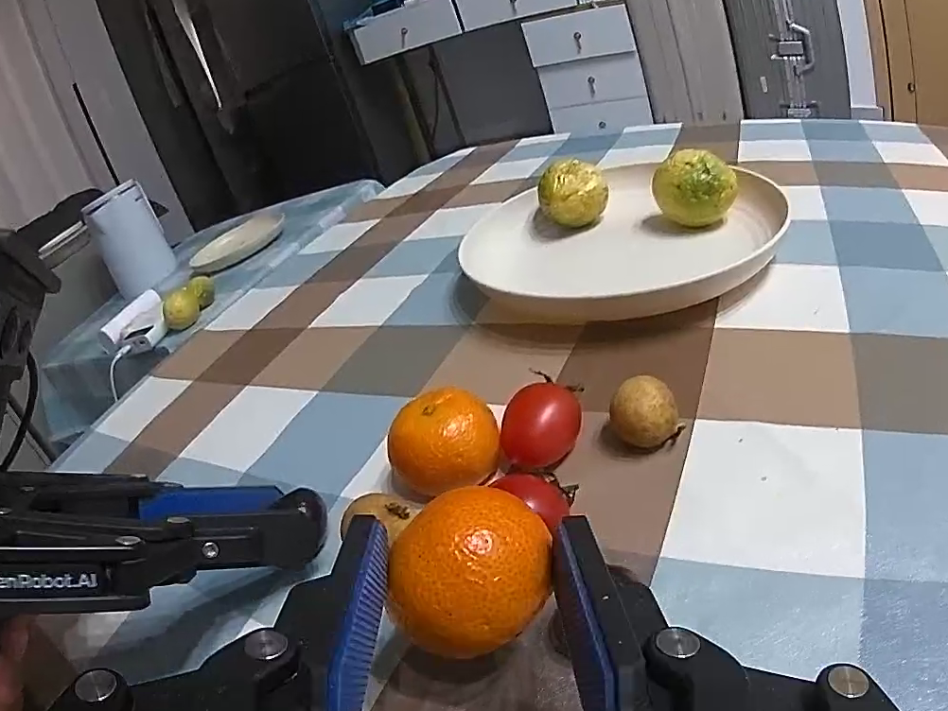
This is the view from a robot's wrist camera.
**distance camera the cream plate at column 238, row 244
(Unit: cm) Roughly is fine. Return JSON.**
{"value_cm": 96}

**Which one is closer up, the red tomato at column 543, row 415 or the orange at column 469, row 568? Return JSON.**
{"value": "orange"}

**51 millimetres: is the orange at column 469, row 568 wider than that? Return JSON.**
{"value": false}

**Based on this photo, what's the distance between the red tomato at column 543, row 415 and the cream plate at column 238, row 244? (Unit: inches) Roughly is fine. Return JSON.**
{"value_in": 36}

